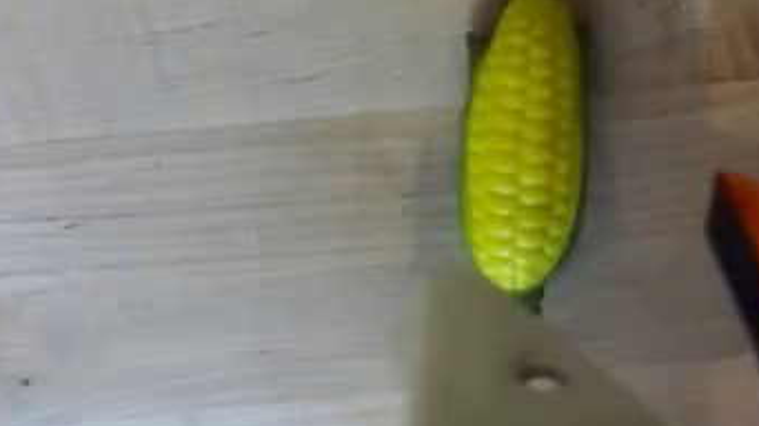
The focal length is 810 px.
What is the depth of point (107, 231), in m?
0.243
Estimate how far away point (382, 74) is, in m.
0.236
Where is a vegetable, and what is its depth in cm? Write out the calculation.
Position in the image: (522, 134)
Opposite edges: (460, 147), (587, 147)
Apparent span = 587 - 460 = 127 px
True span ~ 3.4 cm
Distance = focal length * true span / apparent span = 810 * 3.4 / 127 = 21.7 cm
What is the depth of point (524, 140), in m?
0.213
